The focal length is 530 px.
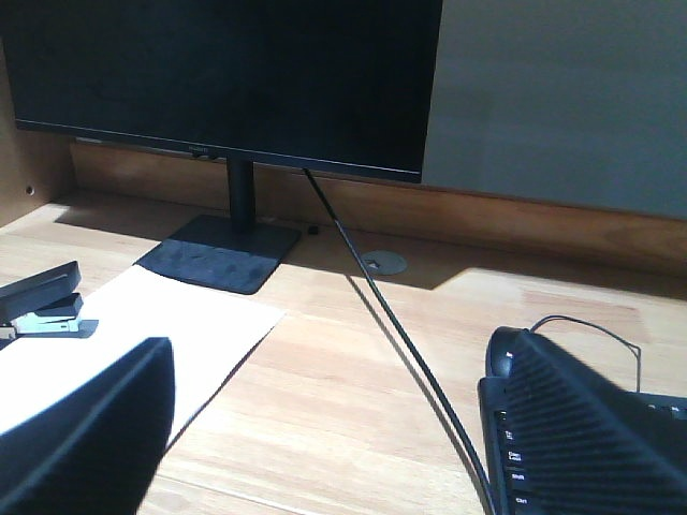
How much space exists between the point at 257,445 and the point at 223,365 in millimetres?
107

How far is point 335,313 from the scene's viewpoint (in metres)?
0.622

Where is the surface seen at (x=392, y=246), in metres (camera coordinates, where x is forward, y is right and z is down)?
(0.780, 0.073, 0.005)

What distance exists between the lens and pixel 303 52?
1.840 feet

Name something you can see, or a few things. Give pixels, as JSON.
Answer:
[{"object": "paper", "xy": [139, 337]}]

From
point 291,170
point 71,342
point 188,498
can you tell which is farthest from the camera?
point 291,170

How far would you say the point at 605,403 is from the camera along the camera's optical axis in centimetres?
9.3

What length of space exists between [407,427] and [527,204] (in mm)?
395

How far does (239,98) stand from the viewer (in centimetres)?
60.1

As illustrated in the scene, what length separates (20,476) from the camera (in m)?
0.063

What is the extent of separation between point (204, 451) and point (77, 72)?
47.7cm

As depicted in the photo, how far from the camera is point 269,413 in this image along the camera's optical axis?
1.573 feet

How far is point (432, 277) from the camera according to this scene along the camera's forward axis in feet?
2.308

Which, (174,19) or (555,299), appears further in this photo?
(555,299)

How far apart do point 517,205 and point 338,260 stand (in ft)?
0.853

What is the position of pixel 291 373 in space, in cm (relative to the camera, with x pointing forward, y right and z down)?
(52.7, -5.0, 12.9)

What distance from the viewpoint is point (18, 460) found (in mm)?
67

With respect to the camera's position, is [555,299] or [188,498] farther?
[555,299]
